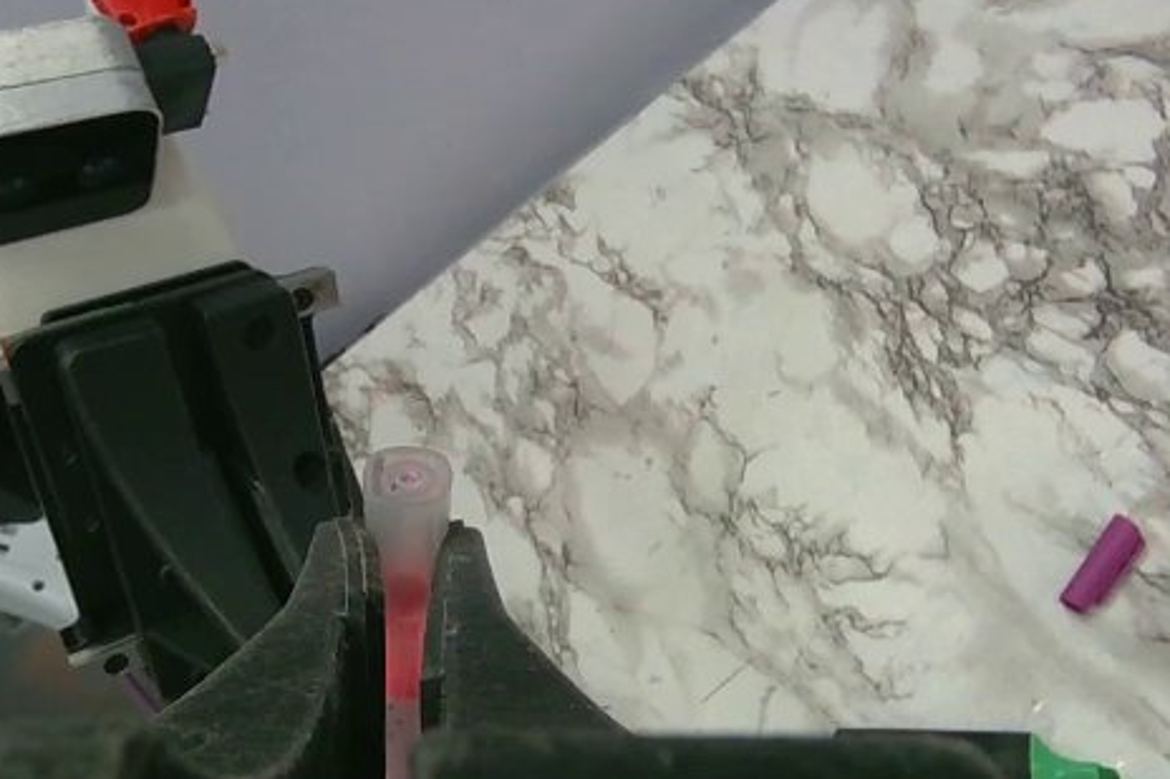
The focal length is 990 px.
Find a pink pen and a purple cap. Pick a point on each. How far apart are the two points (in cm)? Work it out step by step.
Pink pen: pixel (409, 480), depth ≈ 13.3 cm
Purple cap: pixel (1120, 543), depth ≈ 38.7 cm
Gap across the image ≈ 27.3 cm
Depth gap = 38.7 - 13.3 = 25.4 cm
Distance = sqrt(gap across the image^2 + depth gap^2) = sqrt(27.3^2 + 25.4^2) = 37.3 cm
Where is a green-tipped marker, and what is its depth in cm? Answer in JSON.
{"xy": [1037, 775], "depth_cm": 35.8}
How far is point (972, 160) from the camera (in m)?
0.532
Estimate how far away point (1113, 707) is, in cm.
36.9
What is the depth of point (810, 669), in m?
0.440
